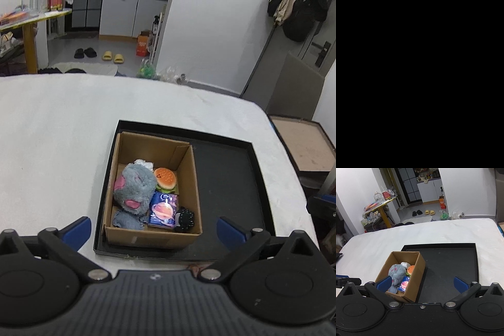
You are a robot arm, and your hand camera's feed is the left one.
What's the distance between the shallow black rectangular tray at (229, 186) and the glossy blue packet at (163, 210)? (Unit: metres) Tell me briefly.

Straight line: 0.217 metres.

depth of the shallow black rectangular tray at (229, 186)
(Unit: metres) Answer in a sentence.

I'd say 0.491 metres.

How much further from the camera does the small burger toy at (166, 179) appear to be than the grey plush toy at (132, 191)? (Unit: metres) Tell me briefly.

Approximately 0.075 metres.

